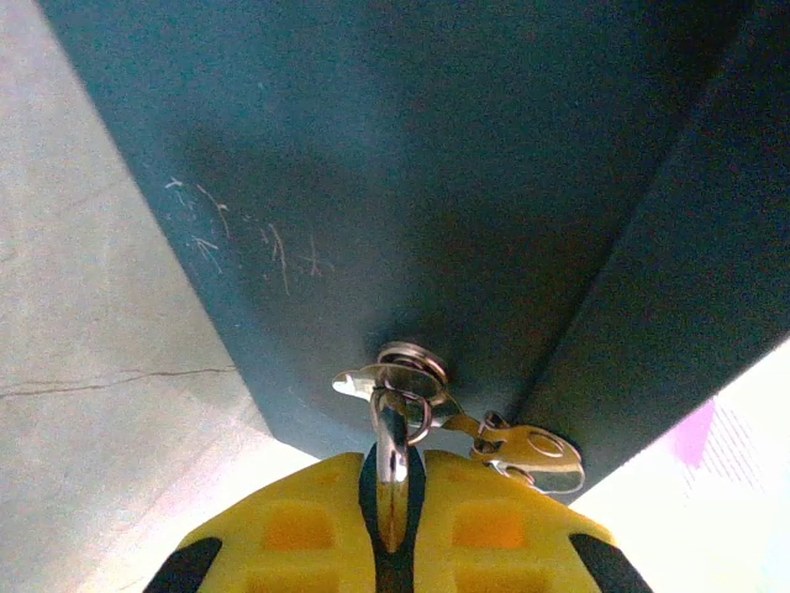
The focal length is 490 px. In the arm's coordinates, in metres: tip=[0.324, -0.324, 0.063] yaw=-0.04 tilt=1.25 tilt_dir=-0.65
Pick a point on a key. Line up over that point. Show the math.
Key: pixel (391, 433)
Spot straight below the gripper: (201, 400)
Offset right in the image ≈ 0.002 m
Offset up in the image ≈ 0.024 m (measured in the arm's xy plane; from this camera angle, the point appears below the landing spot)
Image right, in the arm's axes = (cos(yaw), sin(yaw)) = (cos(-0.04), sin(-0.04)) = (0.999, -0.040)
Image up, in the arm's axes = (-sin(yaw), cos(yaw)) = (0.040, 0.999)
Move = offset right × image right + offset up × image up = 0.002 × (0.999, -0.040) + 0.024 × (0.040, 0.999) = (0.003, 0.024) m
New position = tip + move = (0.324, -0.324) + (0.003, 0.024) = (0.327, -0.300) m
Length of the move = √(0.003² + 0.024²) = 0.024 m
Lined up already (within 0.02 m)? 0.024 ≥ 0.02, so no
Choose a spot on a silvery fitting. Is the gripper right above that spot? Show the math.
Silvery fitting: pixel (414, 362)
Spot straight below the gripper: (201, 400)
Offset right in the image ≈ 0.012 m
Offset up in the image ≈ 0.028 m
Image right, in the arm's axes = (cos(yaw), sin(yaw)) = (cos(-0.04), sin(-0.04)) = (0.999, -0.040)
Image up, in the arm's axes = (-sin(yaw), cos(yaw)) = (0.040, 0.999)
Move = offset right × image right + offset up × image up = 0.012 × (0.999, -0.040) + 0.028 × (0.040, 0.999) = (0.013, 0.027) m
New position = tip + move = (0.324, -0.324) + (0.013, 0.027) = (0.337, -0.297) m
Length of the move = √(0.013² + 0.027²) = 0.030 m
Lined up (within 0.02 m)? 0.030 ≥ 0.02, so no
